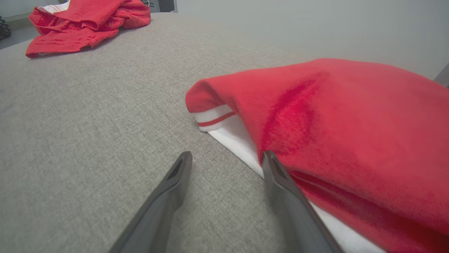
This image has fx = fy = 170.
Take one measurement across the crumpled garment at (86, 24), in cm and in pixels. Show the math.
Physical size: about 17.6 cm
Edges: (37, 31), (150, 15)
Apparent size = sqrt((150 - 37)^2 + (31 - 15)^2) = 114 px
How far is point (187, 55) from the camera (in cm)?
21.0
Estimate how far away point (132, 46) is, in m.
0.231
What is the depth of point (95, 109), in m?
0.143
